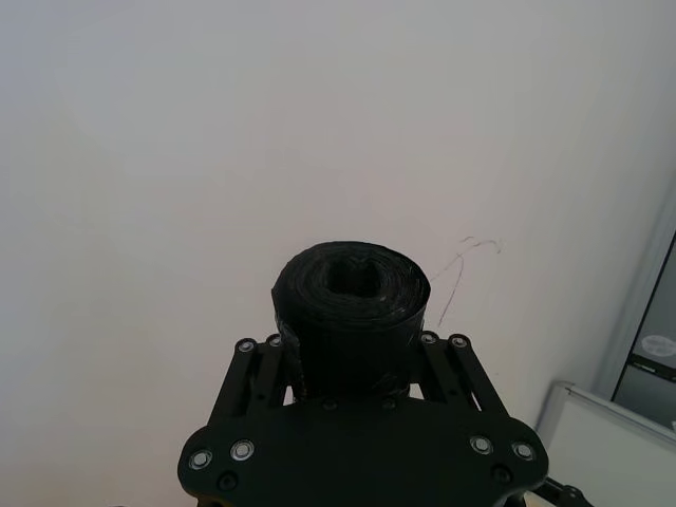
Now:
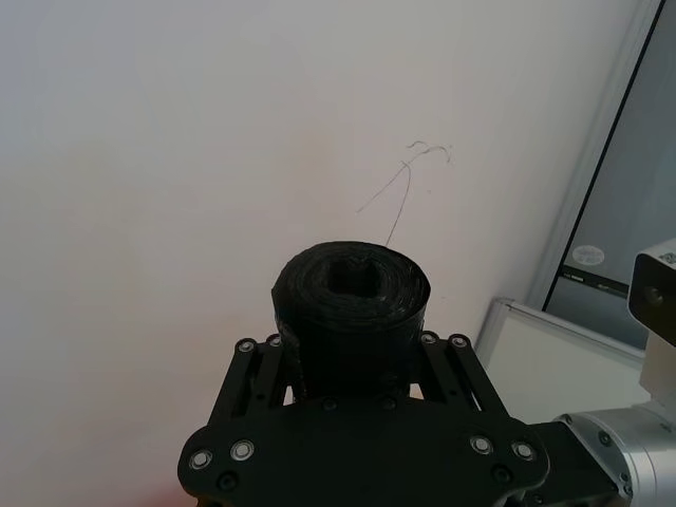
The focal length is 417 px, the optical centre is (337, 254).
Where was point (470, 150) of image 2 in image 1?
[520, 243]
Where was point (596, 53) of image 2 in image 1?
[653, 155]
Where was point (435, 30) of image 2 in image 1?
[483, 153]
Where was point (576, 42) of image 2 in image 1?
[627, 149]
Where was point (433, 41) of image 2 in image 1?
[482, 161]
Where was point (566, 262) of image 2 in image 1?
[635, 351]
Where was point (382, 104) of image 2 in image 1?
[438, 210]
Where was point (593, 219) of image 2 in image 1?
[663, 309]
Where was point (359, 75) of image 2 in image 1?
[419, 190]
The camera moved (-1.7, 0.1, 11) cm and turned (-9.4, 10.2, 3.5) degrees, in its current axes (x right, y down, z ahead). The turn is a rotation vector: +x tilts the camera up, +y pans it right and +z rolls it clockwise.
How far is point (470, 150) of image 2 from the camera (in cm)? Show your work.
In image 1: (520, 243)
Lens distortion: small
Without the rotation = (520, 243) rotated by (9.4, -10.2, -3.5) degrees = (437, 168)
Parallax in x = 437 - 470 = -33 px
Pixels from centre = 437 - 337 = 100 px
Depth = (focal length * move right - pixels from centre * move ahead) / parallax = (417 * (-1.7) - 100 * 11) / (-33) = (-708.9 - 1100) / (-33) = -1808.9 / (-33) = 54.8 cm
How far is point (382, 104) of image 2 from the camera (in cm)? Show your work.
In image 1: (438, 210)
Lens distortion: small
Without the rotation = (438, 210) rotated by (9.4, -10.2, -3.5) degrees = (359, 137)
Parallax in y = 137 - 104 = 33 px
Pixels from centre = 137 - 254 = -117 px
Depth = (focal length * move down - pixels from centre * move ahead) / parallax = (417 * 0.1 - (-117) * 11) / 33 = (41.7 - (-1287)) / 33 = 1328.7 / 33 = 40.3 cm
